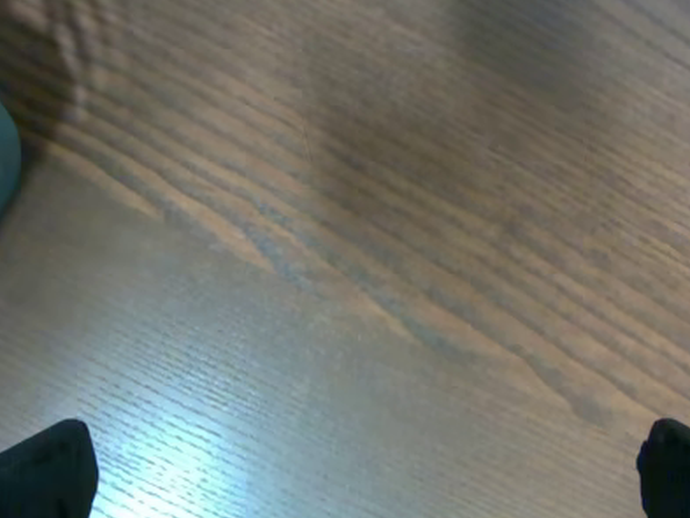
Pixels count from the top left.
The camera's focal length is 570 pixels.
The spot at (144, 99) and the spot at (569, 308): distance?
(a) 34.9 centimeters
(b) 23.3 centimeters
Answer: b
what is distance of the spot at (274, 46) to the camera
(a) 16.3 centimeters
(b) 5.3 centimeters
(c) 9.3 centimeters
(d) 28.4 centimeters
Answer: d
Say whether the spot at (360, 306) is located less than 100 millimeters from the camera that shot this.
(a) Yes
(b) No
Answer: b
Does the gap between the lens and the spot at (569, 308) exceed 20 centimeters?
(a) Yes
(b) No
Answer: a
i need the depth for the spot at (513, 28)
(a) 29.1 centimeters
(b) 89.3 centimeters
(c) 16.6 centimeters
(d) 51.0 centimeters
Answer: a
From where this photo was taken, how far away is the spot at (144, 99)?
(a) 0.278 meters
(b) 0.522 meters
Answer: a
